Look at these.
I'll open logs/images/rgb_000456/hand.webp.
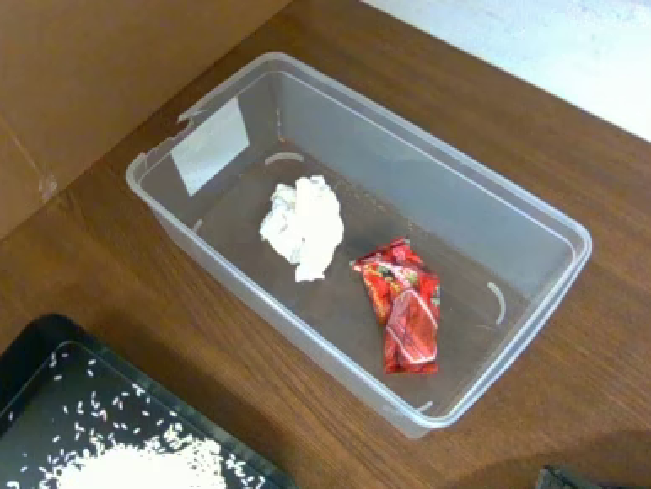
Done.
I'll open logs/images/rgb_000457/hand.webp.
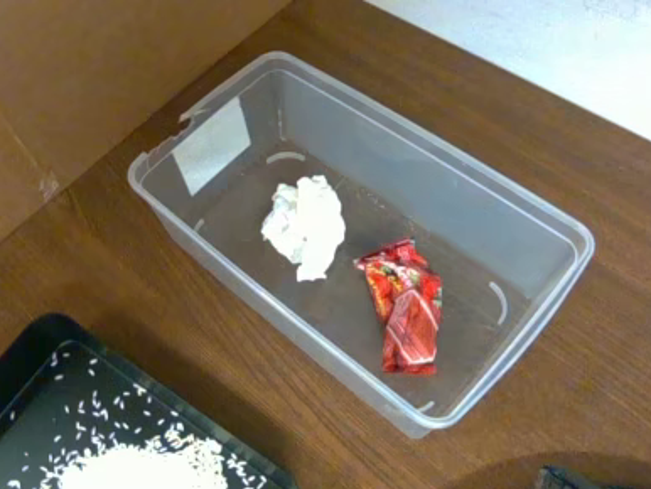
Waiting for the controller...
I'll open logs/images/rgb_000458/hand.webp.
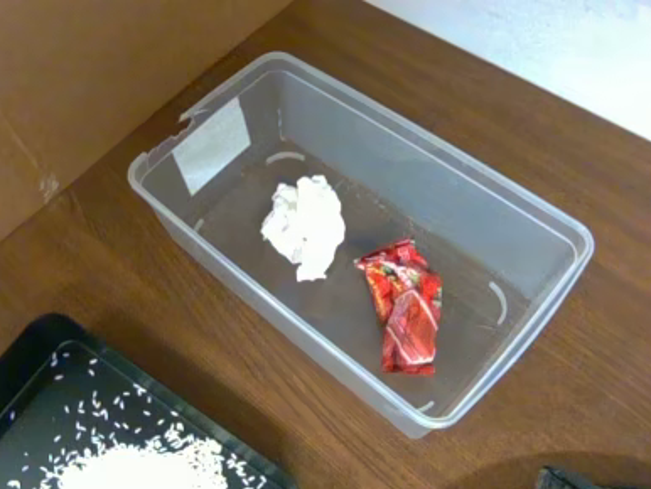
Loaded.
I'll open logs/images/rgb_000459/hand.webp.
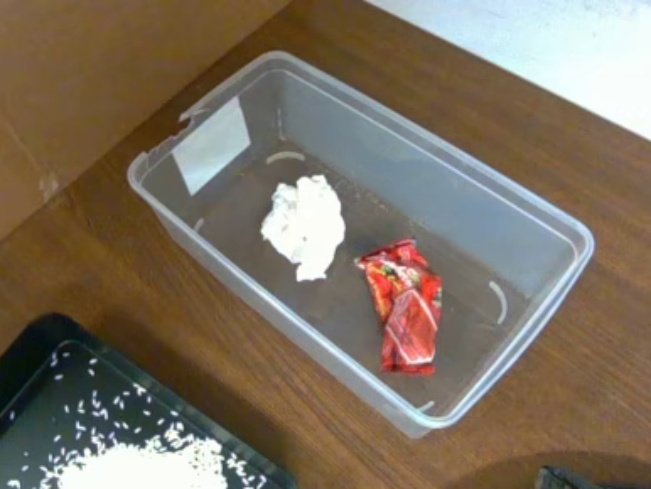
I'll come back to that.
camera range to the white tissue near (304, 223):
0.48 meters.
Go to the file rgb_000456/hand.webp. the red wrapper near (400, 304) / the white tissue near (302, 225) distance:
0.11 meters.
